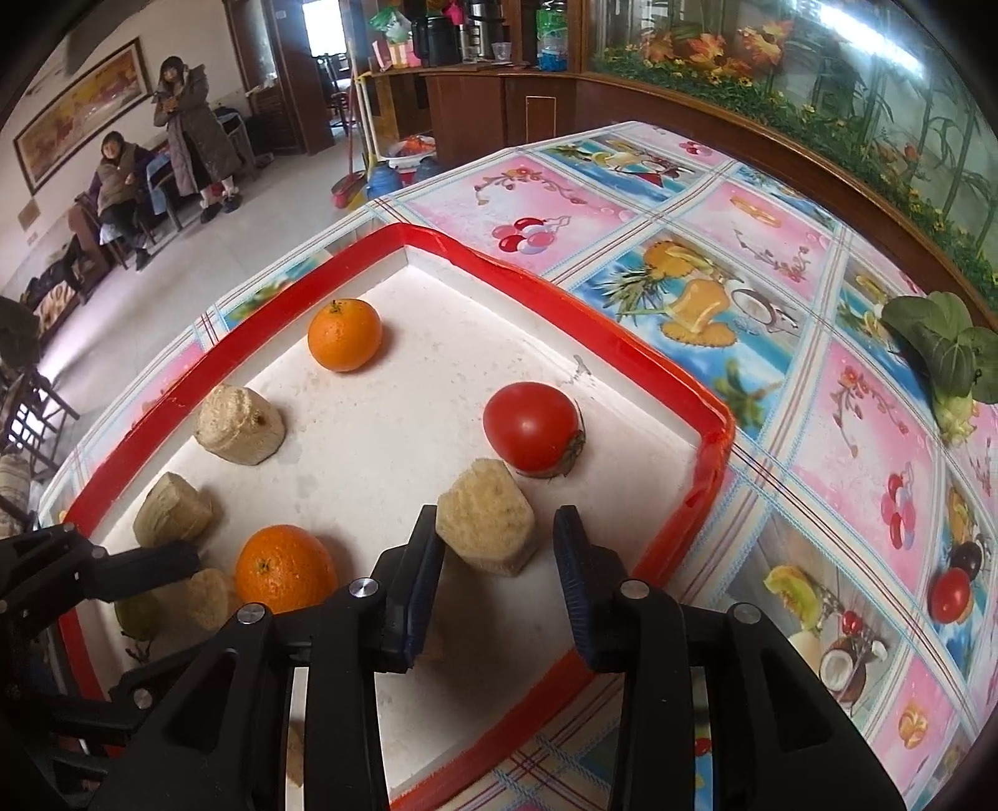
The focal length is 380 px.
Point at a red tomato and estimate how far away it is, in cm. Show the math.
Pixel: (530, 425)
Endpoints: (491, 396), (576, 459)
Apparent size = √((576 - 491)² + (459 - 396)²) = 106 px
Actual size ≈ 3.6 cm
Depth = focal length × actual size / apparent size = 380 × 3.6 / 106 = 12.9 cm
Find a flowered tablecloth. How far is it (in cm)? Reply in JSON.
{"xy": [812, 311], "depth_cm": 19.1}
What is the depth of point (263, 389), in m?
0.170
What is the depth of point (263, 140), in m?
2.613
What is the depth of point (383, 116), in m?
1.442
